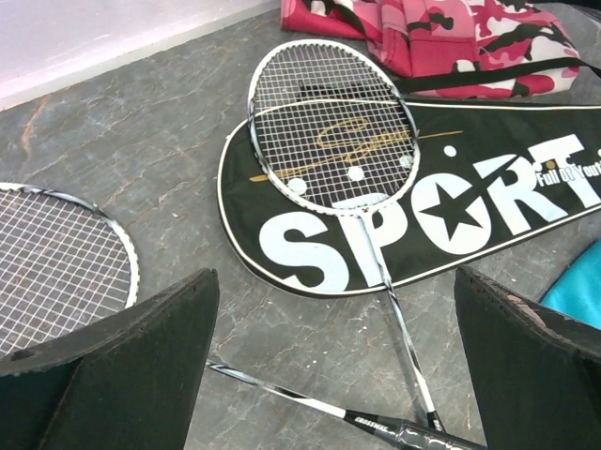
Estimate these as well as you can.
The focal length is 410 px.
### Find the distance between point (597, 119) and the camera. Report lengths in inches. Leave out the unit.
21.0

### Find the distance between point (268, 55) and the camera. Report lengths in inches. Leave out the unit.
19.6

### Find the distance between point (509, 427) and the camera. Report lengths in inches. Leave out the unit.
3.8

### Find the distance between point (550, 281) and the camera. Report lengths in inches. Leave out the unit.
17.5

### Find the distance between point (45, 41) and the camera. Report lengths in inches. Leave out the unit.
18.1

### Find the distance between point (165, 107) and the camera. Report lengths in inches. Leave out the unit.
19.2

